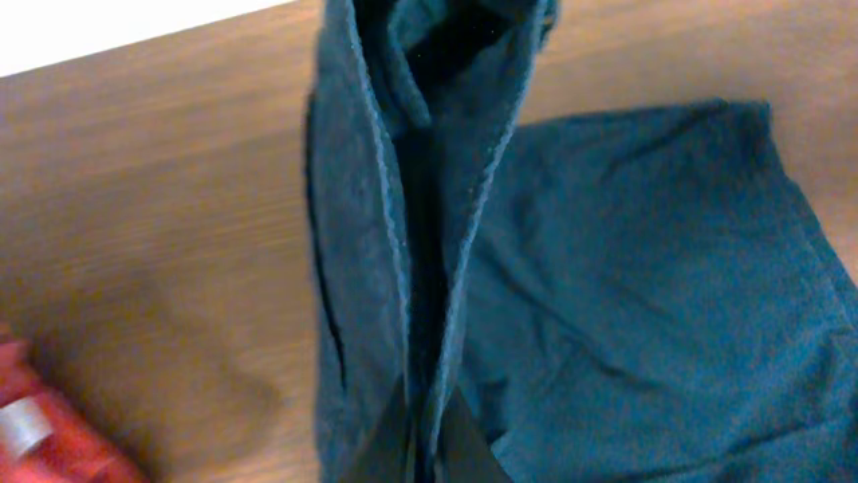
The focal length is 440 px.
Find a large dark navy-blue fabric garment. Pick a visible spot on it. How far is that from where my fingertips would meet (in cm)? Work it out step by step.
Where the fingertips would meet: at (426, 396), depth ≈ 9.5 cm
Large dark navy-blue fabric garment: at (579, 269), depth ≈ 29.2 cm
Forward = object depth - fingertip depth = 29.2 - 9.5 = 19.7 cm
Right of the fingertips ≈ 10.1 cm
Down from the fingertips ≈ -1.6 cm
Total distance = √(forward² + right² + down²) = √(19.7² + 10.1² + (-1.6)²) = 22.2 cm
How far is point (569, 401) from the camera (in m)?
0.262
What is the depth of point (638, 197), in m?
0.306
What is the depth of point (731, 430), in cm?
24.4
